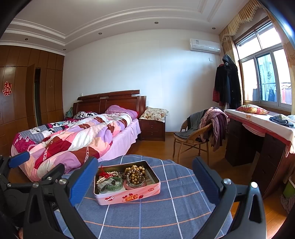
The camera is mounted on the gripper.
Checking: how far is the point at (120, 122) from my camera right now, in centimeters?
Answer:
156.6 cm
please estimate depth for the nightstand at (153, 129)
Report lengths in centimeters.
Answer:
226.6 cm
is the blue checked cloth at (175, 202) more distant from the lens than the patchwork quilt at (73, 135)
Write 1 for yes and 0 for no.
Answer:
0
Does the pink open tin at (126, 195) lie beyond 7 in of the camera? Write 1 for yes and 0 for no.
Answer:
1
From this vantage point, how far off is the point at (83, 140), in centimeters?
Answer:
89.0 cm
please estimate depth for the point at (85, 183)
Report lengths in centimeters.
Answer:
7.9 cm
